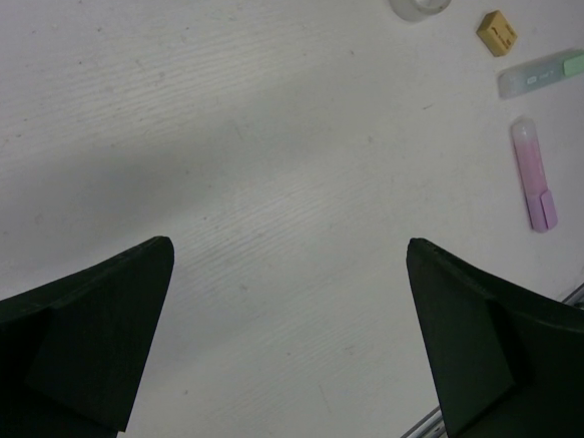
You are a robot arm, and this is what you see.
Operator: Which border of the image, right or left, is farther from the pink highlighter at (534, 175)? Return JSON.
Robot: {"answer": "left"}
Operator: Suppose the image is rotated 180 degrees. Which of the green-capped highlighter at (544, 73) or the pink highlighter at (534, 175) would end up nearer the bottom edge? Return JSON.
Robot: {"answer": "the green-capped highlighter"}
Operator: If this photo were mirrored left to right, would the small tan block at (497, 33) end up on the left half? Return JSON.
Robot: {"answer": "yes"}
